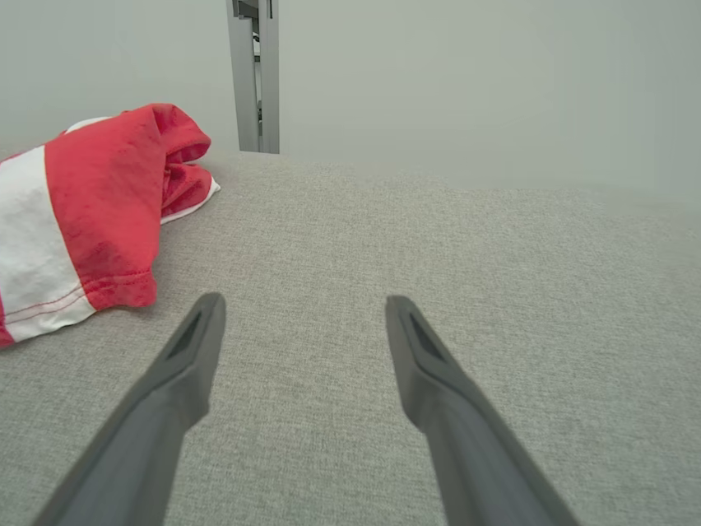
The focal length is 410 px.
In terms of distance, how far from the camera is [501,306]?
10.16 inches

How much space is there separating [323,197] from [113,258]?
7.22 inches

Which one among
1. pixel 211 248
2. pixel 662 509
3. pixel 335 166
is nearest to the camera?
pixel 662 509

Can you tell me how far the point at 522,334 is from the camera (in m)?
0.241

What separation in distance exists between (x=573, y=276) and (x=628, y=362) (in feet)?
0.237

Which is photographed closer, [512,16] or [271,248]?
[271,248]

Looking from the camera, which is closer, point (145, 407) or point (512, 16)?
point (145, 407)

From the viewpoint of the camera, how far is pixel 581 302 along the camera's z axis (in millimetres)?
271

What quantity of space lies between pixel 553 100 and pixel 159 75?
651 mm

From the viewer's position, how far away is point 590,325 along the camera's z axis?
10.01 inches

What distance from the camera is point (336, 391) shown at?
0.647 feet

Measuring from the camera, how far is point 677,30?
24.78 inches

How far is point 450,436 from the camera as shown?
0.073m

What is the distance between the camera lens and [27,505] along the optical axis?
0.141m

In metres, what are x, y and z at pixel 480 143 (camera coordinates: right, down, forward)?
(0.217, -0.202, 0.732)

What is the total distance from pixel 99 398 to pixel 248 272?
0.111 meters

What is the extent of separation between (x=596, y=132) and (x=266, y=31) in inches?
21.94

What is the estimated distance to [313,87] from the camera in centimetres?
68.3

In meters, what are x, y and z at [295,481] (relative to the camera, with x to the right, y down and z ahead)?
(-0.022, 0.090, 0.164)

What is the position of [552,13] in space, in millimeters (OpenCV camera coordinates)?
(285, -355, 620)

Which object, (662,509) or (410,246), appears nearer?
(662,509)

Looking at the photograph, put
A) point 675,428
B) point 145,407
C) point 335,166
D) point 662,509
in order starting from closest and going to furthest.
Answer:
point 145,407
point 662,509
point 675,428
point 335,166

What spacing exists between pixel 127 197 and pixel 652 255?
371 mm
